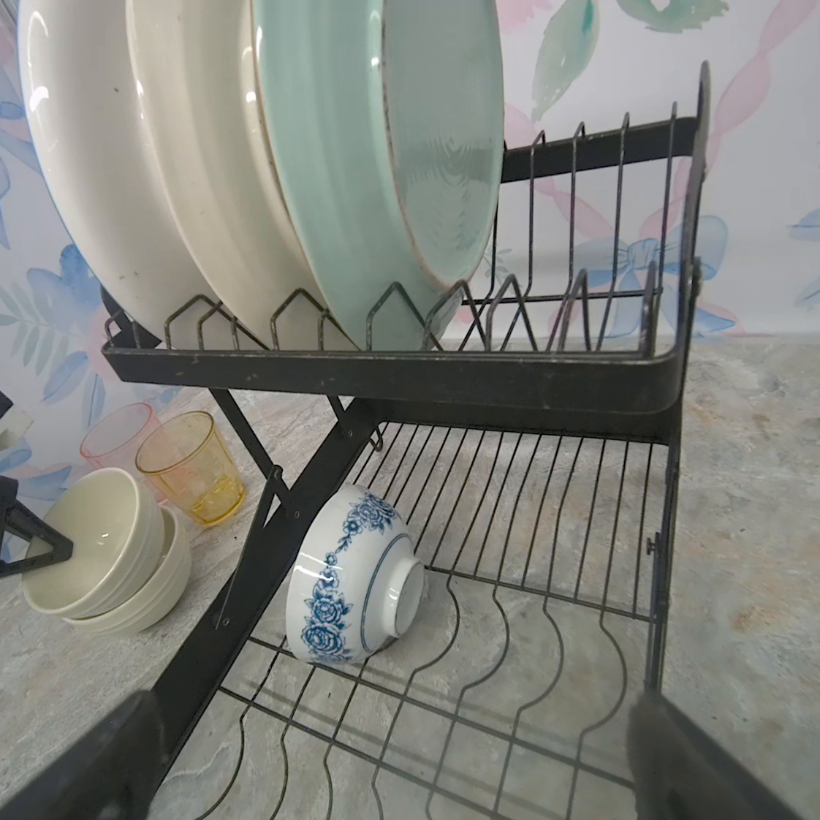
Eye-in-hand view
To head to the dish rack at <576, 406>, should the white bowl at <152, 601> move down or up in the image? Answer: Up.
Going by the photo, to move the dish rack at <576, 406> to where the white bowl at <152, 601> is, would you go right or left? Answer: Left.
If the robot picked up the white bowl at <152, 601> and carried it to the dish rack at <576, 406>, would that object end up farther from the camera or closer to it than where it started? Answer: Closer.
